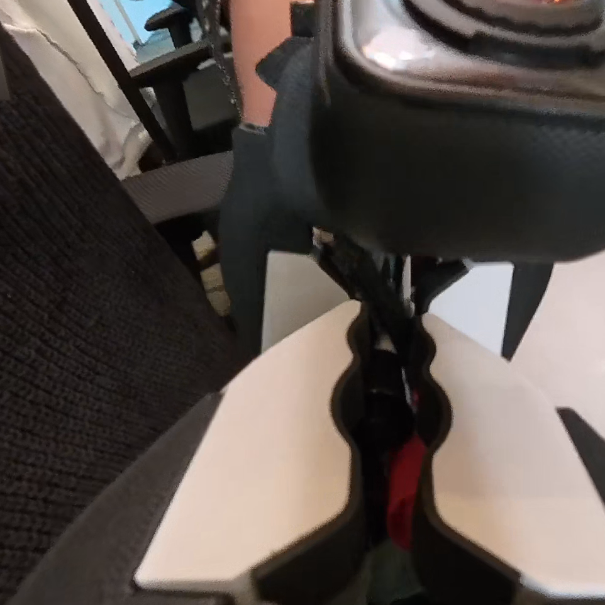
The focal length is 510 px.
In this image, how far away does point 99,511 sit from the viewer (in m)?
0.08

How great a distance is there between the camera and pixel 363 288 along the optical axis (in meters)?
0.14

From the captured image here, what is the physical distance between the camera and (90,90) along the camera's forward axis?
1.13 m

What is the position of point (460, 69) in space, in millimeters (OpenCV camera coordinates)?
(16, -23, 51)

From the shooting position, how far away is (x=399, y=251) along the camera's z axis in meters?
0.06

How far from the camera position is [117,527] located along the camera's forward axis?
0.07 meters

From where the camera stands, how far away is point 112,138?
1171 millimetres

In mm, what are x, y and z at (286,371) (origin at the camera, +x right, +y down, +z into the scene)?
(-2, 15, 105)

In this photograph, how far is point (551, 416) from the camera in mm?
85

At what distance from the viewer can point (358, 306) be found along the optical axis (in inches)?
4.95

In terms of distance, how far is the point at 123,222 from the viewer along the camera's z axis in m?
0.27
